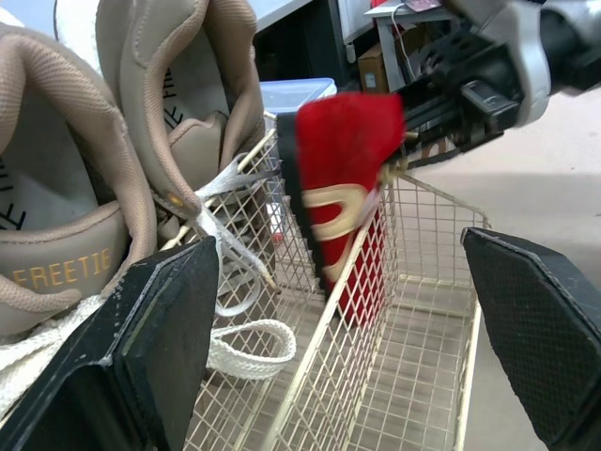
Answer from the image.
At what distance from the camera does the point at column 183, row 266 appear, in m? Roughly 0.08 meters.
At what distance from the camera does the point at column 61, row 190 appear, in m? Roughly 0.14 meters.
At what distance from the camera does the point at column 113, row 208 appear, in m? Roughly 0.15 meters.
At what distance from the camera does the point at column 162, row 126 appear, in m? Roughly 0.16 meters.
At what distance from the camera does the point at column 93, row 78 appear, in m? Roughly 0.12 meters.
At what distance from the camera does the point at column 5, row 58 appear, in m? Roughly 0.10 meters.
